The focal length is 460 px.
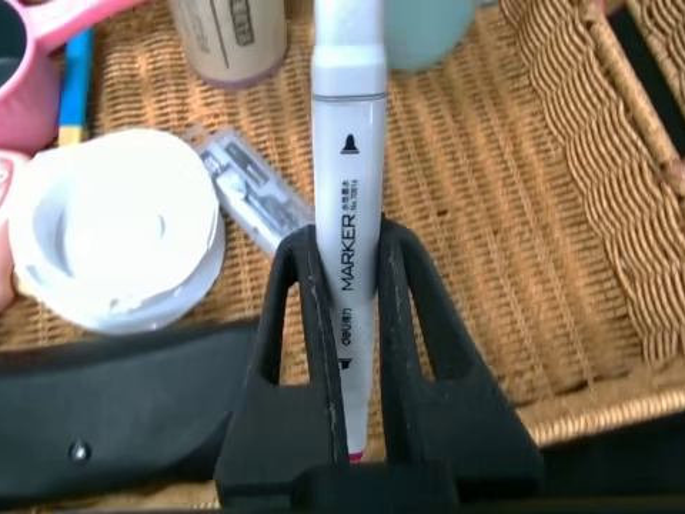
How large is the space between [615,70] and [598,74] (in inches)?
0.42

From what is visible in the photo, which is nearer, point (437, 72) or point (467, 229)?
point (467, 229)

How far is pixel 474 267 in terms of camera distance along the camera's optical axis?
0.890 ft

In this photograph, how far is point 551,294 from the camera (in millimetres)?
270

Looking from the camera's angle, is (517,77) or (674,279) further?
(517,77)

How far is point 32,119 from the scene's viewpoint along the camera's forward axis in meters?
0.237

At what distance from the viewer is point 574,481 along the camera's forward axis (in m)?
0.245

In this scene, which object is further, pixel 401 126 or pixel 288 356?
pixel 401 126

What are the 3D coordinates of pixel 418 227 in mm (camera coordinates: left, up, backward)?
(-44, 17, -275)

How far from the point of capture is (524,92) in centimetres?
31.0

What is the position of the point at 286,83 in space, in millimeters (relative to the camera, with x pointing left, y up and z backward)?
(37, 112, -294)

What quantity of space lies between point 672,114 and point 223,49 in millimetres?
296

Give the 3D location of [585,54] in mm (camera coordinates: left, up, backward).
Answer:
(-135, 112, -265)

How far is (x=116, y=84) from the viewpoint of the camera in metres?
0.282

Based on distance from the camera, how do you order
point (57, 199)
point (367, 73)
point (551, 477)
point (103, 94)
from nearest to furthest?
point (367, 73) < point (57, 199) < point (551, 477) < point (103, 94)

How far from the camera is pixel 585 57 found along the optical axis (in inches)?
10.46

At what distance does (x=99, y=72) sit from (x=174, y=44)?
5.2cm

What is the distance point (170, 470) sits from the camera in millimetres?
194

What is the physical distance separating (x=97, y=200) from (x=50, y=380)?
94mm

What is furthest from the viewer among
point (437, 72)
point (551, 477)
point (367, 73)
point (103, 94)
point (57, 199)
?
point (437, 72)

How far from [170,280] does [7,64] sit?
18.6 cm

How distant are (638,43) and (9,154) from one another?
411 mm

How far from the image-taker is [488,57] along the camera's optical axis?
1.039 feet
